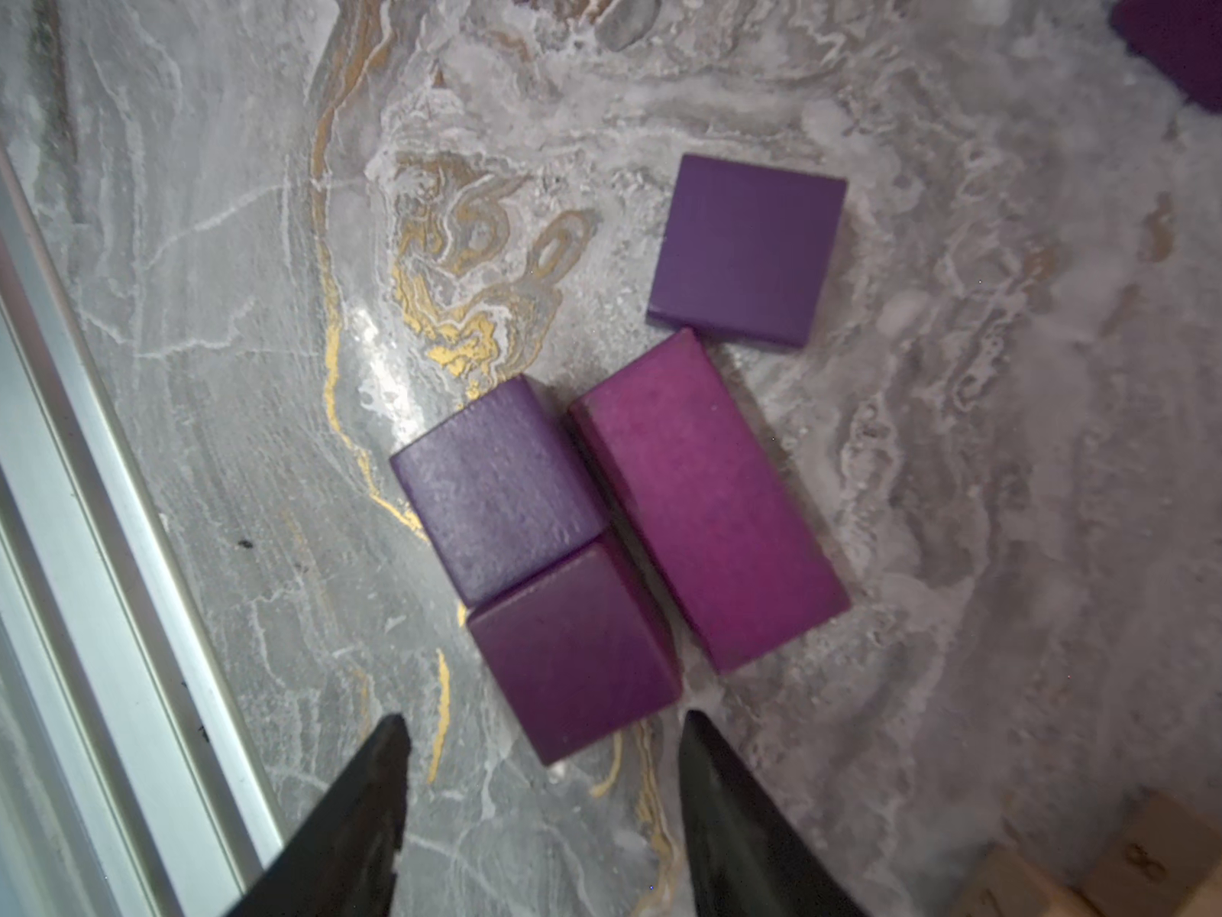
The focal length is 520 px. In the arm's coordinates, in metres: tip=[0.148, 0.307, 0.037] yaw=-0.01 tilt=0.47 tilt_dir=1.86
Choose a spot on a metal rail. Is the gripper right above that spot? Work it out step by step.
Metal rail: at (1, 477)
Where the gripper would land: (538, 743)
Error right in the picture ~ -0.160 m
Error up in the picture ~ 0.041 m
Picture right, in the arm's axes = (cos(yaw), sin(yaw)) = (cos(-0.01), sin(-0.01)) = (1.000, -0.010)
Picture up, in the arm's axes = (-sin(yaw), cos(yaw)) = (0.010, 1.000)
Move = error right * picture right + error up * picture up = -0.160 * (1.000, -0.010) + 0.041 * (0.010, 1.000) = (-0.160, 0.043) m
Goal = tip + move = (0.148, 0.307) + (-0.160, 0.043) = (-0.012, 0.350) m
Length of the move = sqrt((-0.160)**2 + 0.043**2) = 0.166 m
Lined up (within 0.02 m)? 0.166 >= 0.02, so no
